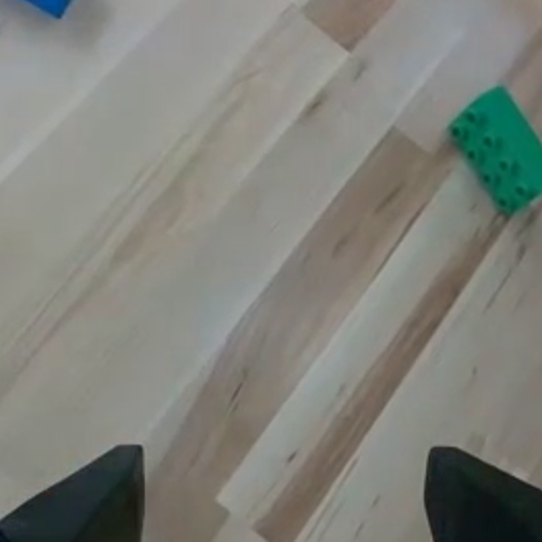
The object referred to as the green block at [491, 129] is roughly 0.061m long.
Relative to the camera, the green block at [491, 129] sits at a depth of 0.364m.
